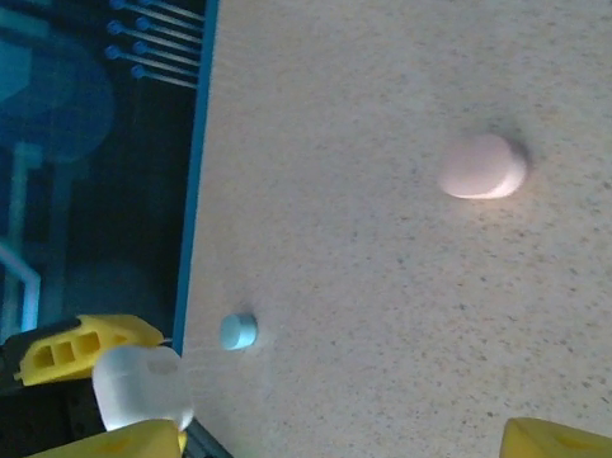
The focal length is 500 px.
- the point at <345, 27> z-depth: 49.8 centimetres
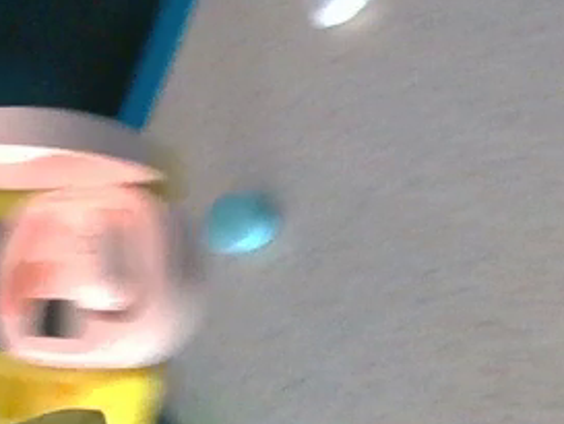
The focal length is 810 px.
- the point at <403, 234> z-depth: 50.9 centimetres
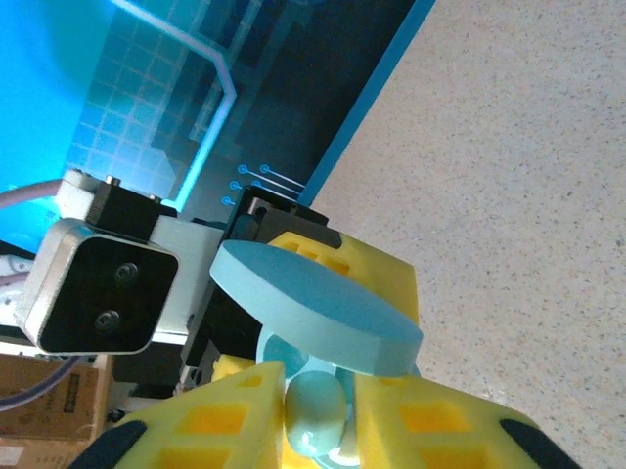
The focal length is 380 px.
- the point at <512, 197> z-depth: 40.0 centimetres
